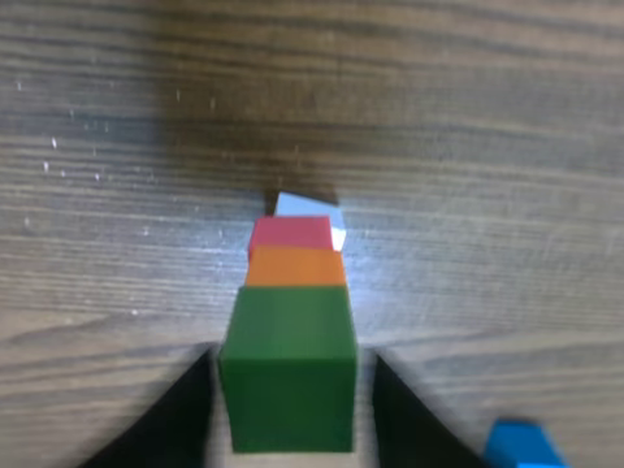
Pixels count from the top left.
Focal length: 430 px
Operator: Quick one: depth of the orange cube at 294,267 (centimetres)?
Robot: 11.3 cm
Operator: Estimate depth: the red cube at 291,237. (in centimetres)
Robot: 13.2 cm
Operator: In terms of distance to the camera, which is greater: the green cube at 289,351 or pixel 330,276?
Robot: Pixel 330,276
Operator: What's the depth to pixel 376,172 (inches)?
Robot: 6.7 in
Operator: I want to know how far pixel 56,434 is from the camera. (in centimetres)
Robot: 22.1 cm
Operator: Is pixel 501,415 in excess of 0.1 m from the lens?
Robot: Yes
